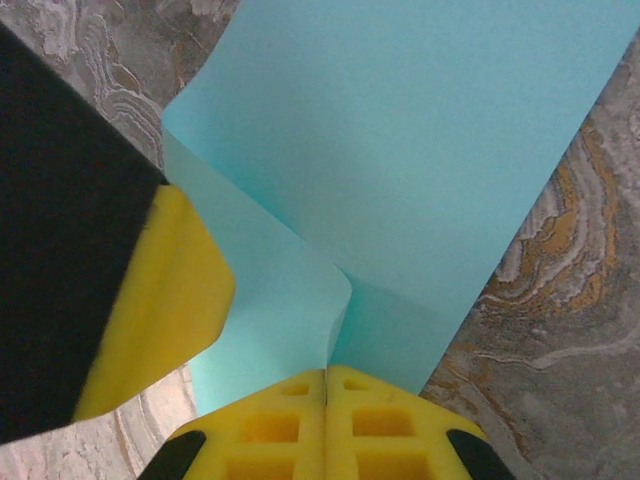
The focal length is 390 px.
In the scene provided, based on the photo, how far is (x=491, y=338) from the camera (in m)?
0.09

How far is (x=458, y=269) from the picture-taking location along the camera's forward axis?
0.09 m

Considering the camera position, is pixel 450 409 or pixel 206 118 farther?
pixel 206 118

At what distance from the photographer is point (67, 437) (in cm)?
12.6

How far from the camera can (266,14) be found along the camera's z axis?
11.2 cm

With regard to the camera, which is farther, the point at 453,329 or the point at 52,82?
the point at 453,329

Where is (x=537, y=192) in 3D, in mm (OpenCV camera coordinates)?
(47, -10, 84)

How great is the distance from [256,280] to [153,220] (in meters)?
0.05

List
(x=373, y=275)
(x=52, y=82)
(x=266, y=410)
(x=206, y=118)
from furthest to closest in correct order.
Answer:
(x=206, y=118) → (x=373, y=275) → (x=266, y=410) → (x=52, y=82)

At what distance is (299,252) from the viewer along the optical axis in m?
0.10

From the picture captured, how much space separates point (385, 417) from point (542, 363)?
3.6cm

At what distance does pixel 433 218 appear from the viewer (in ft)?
0.30

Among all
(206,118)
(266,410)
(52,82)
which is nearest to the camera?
(52,82)

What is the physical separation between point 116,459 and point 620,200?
0.15 m

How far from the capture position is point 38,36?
14.8 cm

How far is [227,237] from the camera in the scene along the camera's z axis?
4.29 inches

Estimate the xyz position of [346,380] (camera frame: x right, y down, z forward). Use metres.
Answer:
(0.006, 0.030, 0.083)

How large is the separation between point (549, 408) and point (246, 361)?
2.79 inches

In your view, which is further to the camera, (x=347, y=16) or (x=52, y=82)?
(x=347, y=16)

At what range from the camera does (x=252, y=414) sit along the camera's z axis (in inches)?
2.78

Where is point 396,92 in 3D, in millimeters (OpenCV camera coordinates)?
(19, -36, 96)

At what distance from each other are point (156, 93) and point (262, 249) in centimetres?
6.5
